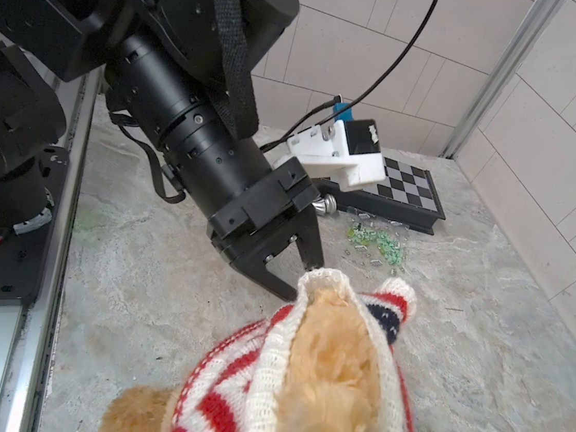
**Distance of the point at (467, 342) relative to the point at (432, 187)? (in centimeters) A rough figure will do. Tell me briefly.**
Measured in 3D, the distance from the point at (432, 187) to the point at (467, 342) is 27 cm.

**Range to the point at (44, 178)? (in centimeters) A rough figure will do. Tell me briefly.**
In this image, the depth of the point at (44, 178) is roughly 43 cm.

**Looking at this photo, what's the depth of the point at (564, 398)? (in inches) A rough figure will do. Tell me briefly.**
The camera is separated from the point at (564, 398) by 16 in.

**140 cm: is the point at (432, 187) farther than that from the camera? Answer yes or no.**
no

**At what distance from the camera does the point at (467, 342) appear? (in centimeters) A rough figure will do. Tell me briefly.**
From the lens, the point at (467, 342) is about 44 cm away.

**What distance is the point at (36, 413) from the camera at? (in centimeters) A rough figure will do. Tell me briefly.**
The camera sees the point at (36, 413) at a depth of 29 cm.

